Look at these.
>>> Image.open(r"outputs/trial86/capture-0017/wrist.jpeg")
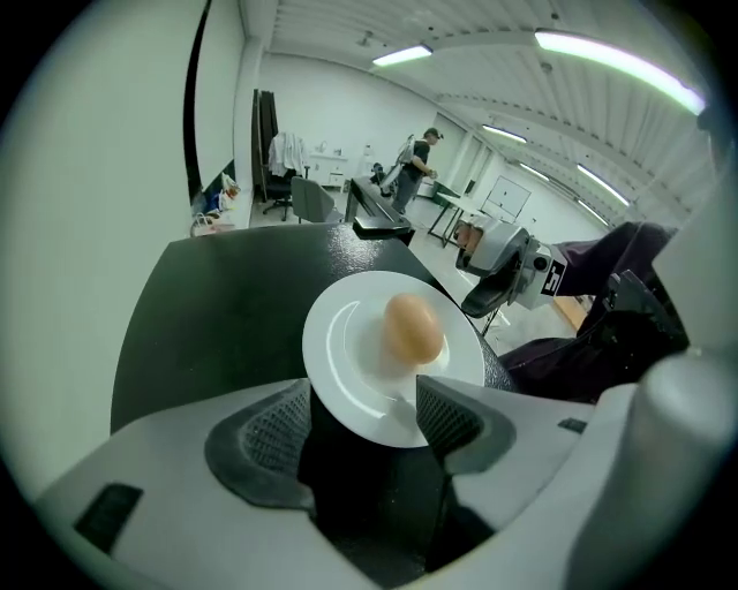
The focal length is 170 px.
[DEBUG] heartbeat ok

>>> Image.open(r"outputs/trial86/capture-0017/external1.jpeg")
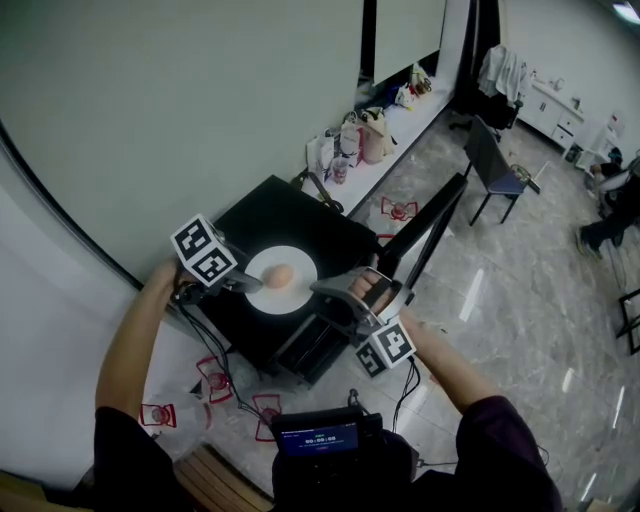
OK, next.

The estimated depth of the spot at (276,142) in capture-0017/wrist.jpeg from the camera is 5.9 feet.
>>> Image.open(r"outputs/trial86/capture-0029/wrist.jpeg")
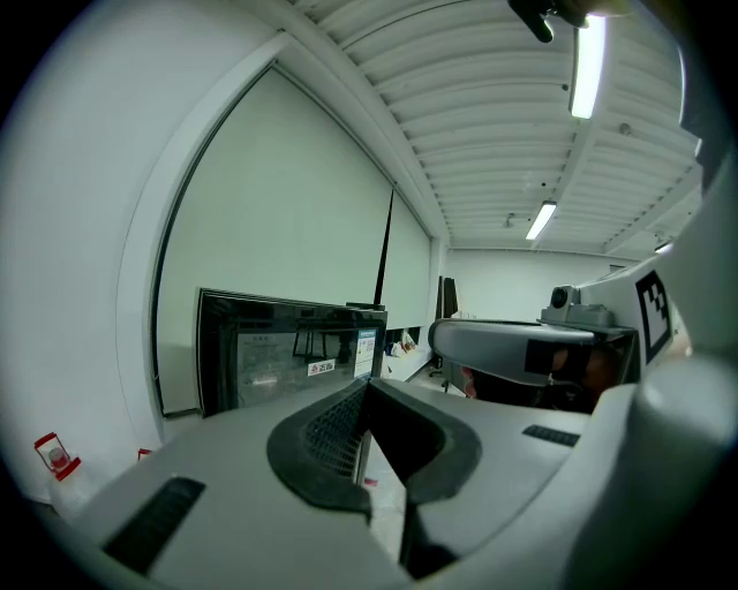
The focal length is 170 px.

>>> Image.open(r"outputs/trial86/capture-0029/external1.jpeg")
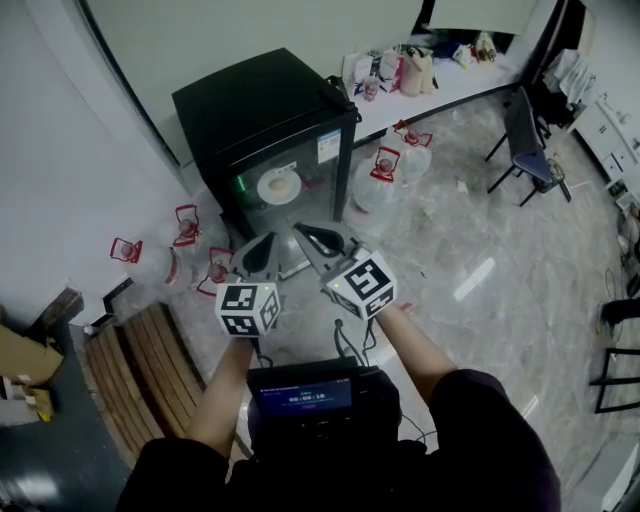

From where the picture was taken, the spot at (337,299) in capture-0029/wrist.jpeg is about 4.5 feet away.
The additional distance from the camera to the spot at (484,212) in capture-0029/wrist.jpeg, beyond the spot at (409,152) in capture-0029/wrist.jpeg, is 3.1 feet.
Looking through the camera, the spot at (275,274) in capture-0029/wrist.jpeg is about 3.0 feet away.
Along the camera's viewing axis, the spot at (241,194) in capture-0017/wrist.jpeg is 6.3 feet out.
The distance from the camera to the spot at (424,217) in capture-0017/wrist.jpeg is 12.1 feet.
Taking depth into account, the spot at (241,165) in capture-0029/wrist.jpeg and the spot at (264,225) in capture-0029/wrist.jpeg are 1.1 feet apart.
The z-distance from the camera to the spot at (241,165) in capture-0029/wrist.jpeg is 2.1 feet.
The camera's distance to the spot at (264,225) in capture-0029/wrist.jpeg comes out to 2.7 feet.
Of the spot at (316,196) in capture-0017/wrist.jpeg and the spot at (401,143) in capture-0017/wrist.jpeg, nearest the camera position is the spot at (316,196) in capture-0017/wrist.jpeg.
